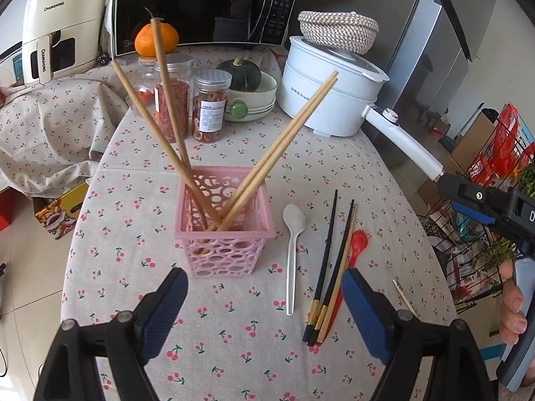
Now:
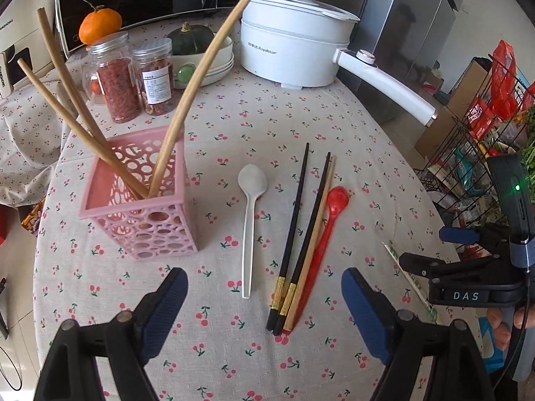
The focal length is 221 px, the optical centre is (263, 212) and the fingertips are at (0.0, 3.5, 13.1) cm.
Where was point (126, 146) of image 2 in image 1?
[207, 177]
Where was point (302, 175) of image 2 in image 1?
[332, 218]
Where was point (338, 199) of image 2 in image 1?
[359, 240]
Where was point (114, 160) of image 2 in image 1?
[197, 187]
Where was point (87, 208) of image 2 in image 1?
[182, 230]
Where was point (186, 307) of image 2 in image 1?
[236, 321]
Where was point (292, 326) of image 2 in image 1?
[323, 339]
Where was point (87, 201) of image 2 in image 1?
[181, 223]
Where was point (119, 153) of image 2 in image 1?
[198, 181]
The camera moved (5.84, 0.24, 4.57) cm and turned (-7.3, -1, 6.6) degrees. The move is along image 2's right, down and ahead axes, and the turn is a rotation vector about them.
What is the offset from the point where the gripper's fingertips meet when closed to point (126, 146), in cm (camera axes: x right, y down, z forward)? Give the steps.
Same point in image 1: (207, 177)
Lens distortion: too large to triangulate
Depth by eye ≈ 15.1 cm
Right of the camera ≈ -11.3 cm
Down from the camera ≈ -5.5 cm
From the fingertips = (right, down, depth) − fingertips = (-11.3, -5.5, 15.1) − (0.0, 3.5, 13.1) = (-11.3, -9.0, 2.0) cm
Would closing now pinch that exact spot? no
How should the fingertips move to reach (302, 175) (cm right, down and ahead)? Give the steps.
Same point in image 1: (332, 218)
Lens distortion: too large to triangulate
Depth by eye ≈ 26.9 cm
Right of the camera ≈ 4.9 cm
Down from the camera ≈ -4.6 cm
From the fingertips = (right, down, depth) − fingertips = (4.9, -4.6, 26.9) − (0.0, 3.5, 13.1) = (4.9, -8.1, 13.8) cm
Would closing now pinch that exact spot? no
